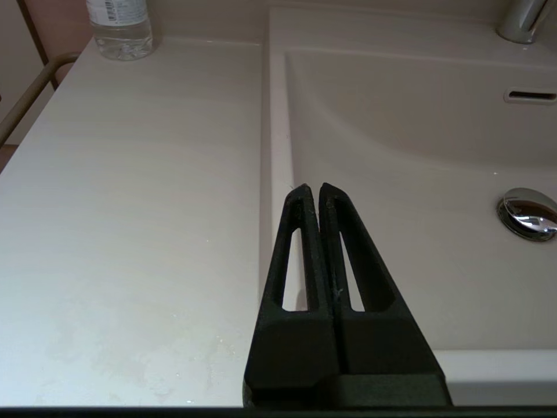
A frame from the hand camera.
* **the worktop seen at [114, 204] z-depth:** 12.0 inches
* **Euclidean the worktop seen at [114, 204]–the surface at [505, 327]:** 14.0 inches
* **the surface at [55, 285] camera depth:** 9.9 inches
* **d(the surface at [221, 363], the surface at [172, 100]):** 11.5 inches
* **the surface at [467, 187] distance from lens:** 17.8 inches
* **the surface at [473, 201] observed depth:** 17.2 inches
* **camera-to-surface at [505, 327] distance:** 12.9 inches
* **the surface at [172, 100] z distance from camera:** 16.1 inches
